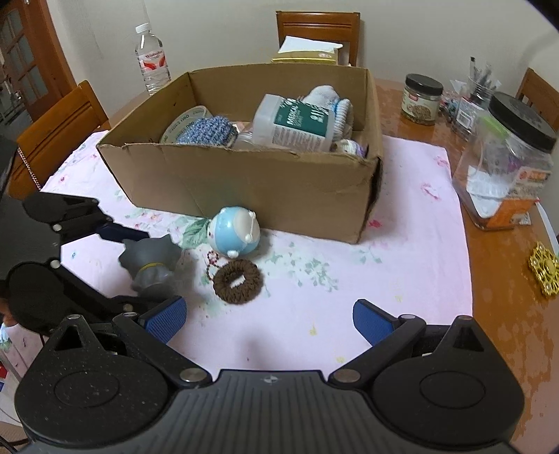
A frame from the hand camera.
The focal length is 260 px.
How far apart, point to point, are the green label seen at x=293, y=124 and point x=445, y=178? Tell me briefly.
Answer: The distance is about 21.7 cm.
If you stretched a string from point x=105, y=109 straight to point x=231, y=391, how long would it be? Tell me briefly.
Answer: Best guess: 227.7 cm.
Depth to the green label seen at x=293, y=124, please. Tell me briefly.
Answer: Around 24.2 cm.
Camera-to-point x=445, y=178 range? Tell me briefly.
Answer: I'd estimate 28.3 cm.
